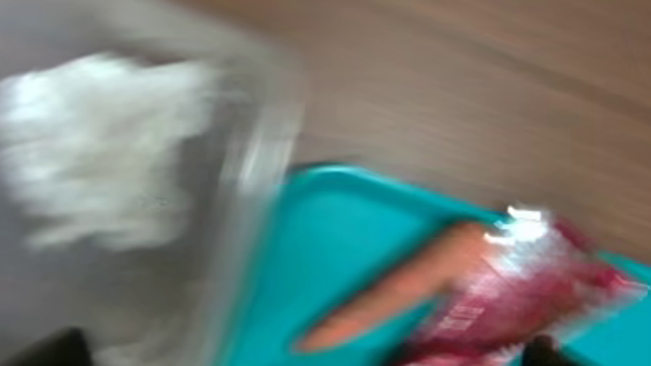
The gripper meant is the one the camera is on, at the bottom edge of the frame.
jaw tips to the crumpled white tissue near (94,168) forward along the approach axis: 0.186 metres
left/right shift for the crumpled white tissue near (94,168): left: 0.113 metres
